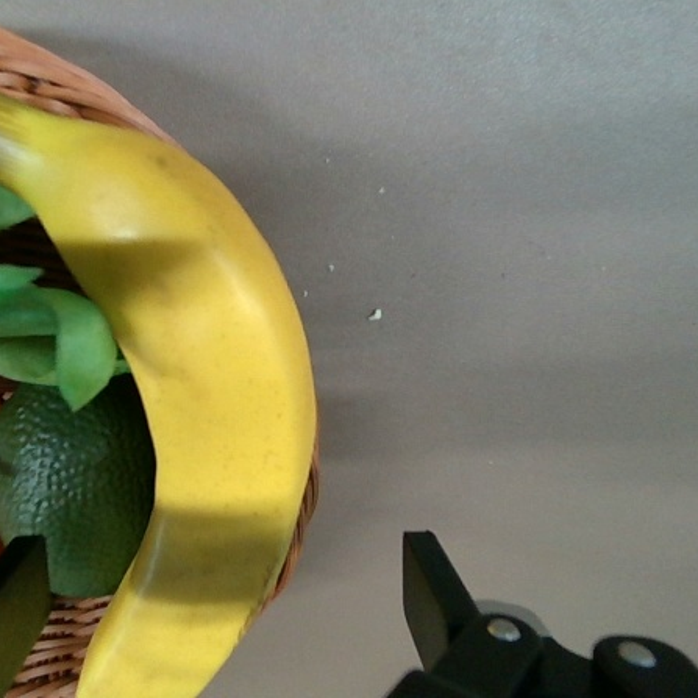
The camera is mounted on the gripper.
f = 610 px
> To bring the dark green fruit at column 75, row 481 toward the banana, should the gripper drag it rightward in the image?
yes
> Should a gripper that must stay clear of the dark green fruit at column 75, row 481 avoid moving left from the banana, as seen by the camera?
yes
